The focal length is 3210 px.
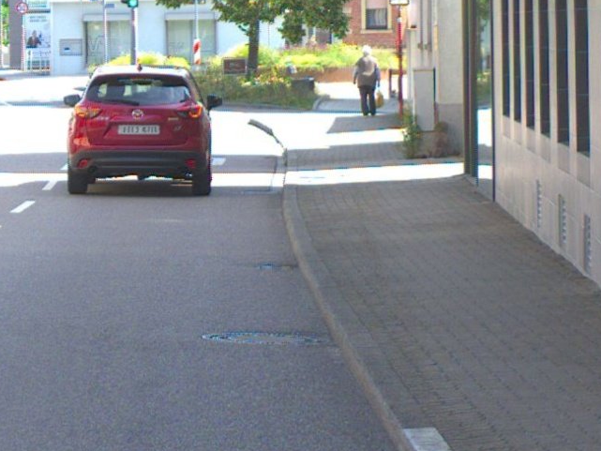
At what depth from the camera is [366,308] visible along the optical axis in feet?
68.3

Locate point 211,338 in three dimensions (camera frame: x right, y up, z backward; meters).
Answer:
(-0.54, -0.68, -19.56)

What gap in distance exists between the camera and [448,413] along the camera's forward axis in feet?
47.6

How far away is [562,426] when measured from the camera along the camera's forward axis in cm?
1372

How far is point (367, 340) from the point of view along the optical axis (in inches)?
735

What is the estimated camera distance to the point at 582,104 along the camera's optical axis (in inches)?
996

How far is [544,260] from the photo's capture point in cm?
2442

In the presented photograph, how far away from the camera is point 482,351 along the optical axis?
1742cm

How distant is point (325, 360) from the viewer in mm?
18114

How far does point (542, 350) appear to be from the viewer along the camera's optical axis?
17.1m
